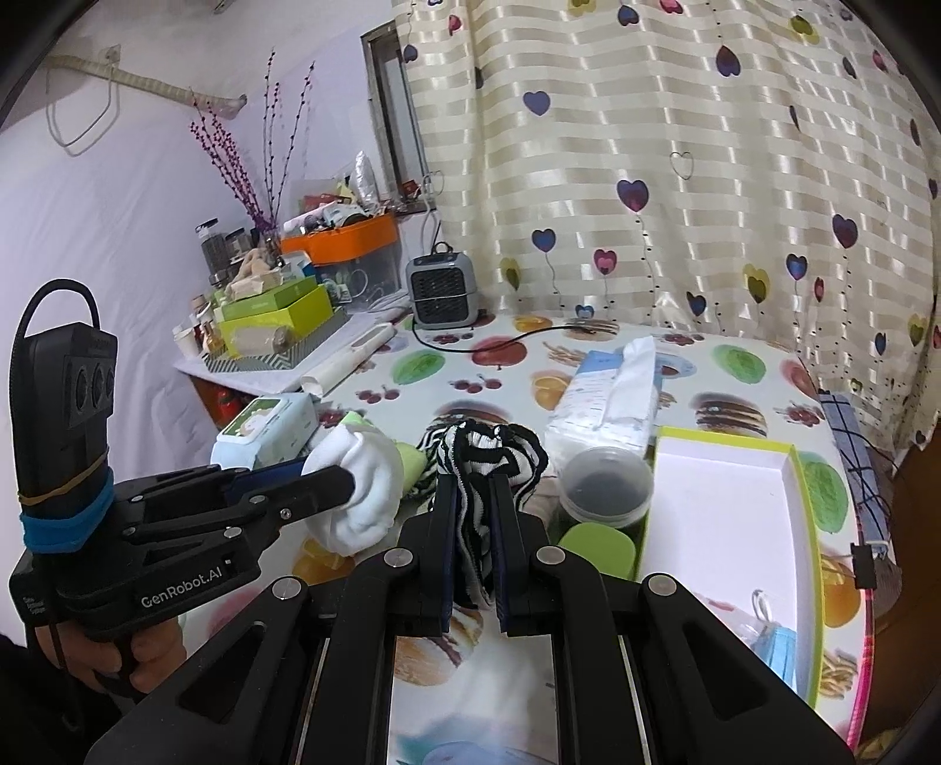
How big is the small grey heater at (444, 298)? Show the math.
Actual size ≈ 13.6 cm
Edge pixels: (435, 252), (450, 328)
Size in the image = √((450 - 435)² + (328 - 252)²) = 77 px
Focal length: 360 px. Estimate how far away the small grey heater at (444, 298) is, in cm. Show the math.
Depth = focal length · actual size / size in the image = 360 · 13.6 / 77 = 63.6 cm
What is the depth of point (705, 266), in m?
0.530
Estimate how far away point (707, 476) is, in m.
0.277
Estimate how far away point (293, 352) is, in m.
0.631
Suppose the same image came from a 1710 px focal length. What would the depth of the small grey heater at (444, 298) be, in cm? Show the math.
Depth = focal length · actual size / size in the image = 1710 · 13.6 / 77 = 302.0 cm
